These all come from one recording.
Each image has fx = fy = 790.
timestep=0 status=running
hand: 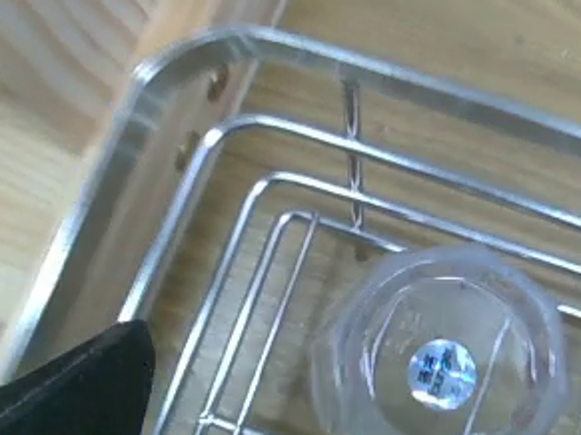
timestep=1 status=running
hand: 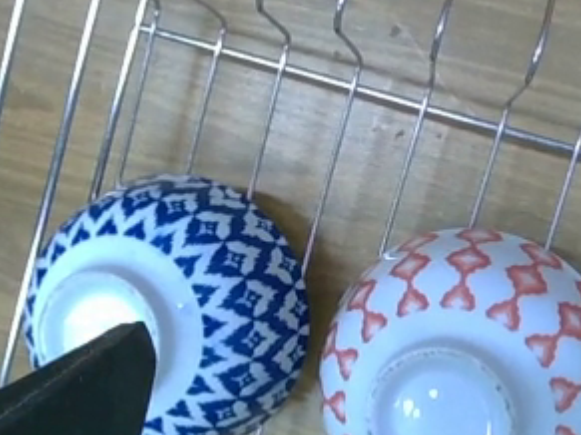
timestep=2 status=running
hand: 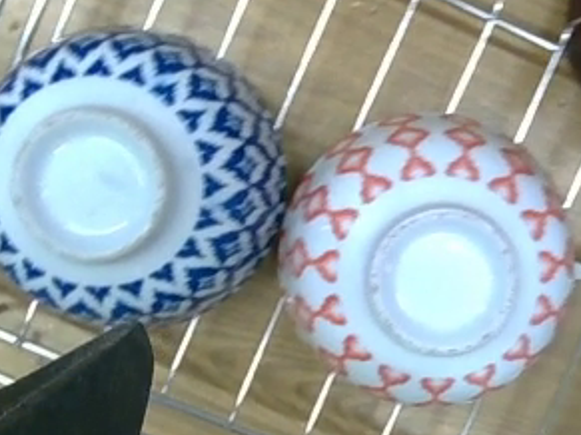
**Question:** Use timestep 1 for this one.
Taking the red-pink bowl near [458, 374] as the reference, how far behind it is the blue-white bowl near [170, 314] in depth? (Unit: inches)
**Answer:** Close to 1.7 inches.

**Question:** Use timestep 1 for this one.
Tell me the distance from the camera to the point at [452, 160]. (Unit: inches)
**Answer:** Somewhere near 12.7 inches.

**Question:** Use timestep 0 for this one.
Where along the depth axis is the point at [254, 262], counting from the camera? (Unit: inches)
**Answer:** It's roughly 10.0 inches from the lens.

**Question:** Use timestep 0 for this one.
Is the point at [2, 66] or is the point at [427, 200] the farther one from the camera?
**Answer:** The point at [427, 200] sits farther back.

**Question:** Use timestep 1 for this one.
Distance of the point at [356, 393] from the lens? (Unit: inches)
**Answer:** 10.3 inches, roughly.

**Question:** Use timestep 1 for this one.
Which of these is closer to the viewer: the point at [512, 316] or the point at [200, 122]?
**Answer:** The point at [512, 316] is nearer.

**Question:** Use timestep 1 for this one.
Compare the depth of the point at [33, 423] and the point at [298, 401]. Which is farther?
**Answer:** The point at [298, 401] is the more distant one.

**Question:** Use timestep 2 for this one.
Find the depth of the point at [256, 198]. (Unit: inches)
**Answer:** It's 11.3 inches away.

